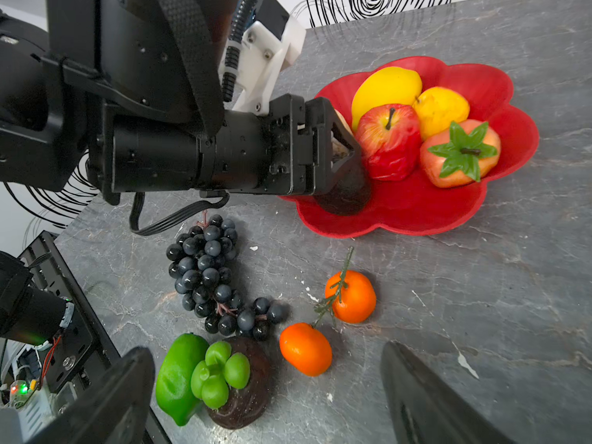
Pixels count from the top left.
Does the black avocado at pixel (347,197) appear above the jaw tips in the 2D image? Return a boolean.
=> true
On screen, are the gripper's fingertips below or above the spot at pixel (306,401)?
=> above
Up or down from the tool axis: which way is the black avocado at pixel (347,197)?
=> down
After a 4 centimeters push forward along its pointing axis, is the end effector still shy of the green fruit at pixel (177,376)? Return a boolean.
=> true
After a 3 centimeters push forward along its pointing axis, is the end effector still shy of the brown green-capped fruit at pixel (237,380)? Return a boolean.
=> true
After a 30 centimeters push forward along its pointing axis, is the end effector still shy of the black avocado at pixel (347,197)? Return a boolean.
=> false
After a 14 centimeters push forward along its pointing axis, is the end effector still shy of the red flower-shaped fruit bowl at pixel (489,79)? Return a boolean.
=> true
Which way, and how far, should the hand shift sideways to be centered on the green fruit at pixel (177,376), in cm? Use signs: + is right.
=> -7.5
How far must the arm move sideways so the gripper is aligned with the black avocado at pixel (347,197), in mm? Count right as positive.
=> 85
